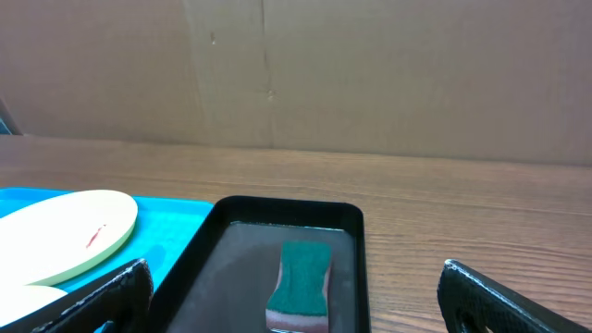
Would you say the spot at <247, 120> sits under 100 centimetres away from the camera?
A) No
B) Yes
B)
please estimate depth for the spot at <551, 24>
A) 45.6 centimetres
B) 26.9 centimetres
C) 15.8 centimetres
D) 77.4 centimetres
A)
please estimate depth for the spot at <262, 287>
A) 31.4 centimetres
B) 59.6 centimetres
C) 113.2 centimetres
A)
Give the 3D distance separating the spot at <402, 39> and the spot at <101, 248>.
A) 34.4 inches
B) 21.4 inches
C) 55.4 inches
B)
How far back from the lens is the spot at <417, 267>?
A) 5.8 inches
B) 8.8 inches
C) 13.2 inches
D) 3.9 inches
C)
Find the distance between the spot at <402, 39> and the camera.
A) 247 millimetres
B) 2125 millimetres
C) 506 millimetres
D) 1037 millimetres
C)
